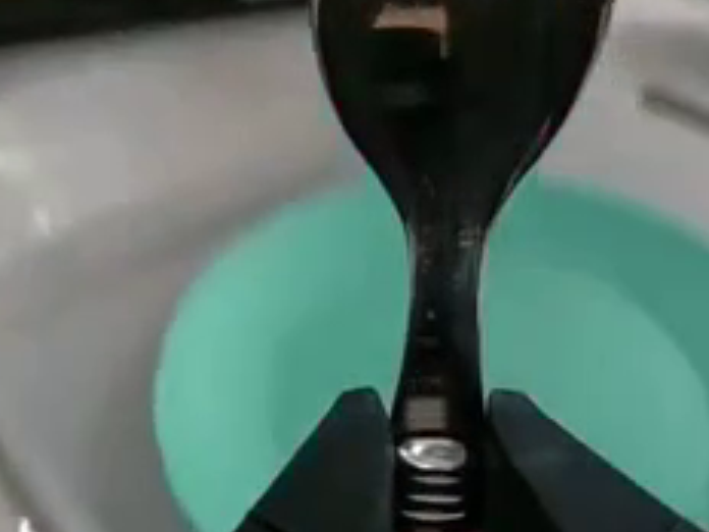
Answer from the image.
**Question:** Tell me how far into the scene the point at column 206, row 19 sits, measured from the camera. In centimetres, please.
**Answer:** Around 61.0 cm.

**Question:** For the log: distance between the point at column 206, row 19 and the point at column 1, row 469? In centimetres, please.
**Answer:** Approximately 34.6 cm.

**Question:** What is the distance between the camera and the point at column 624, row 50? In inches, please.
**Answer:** The point at column 624, row 50 sits about 22.5 in away.

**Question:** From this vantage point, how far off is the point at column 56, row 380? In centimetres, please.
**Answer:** About 37.9 cm.

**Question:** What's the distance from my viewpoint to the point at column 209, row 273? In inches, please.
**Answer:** Depth: 15.5 in.

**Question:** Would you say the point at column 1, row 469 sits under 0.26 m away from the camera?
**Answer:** No

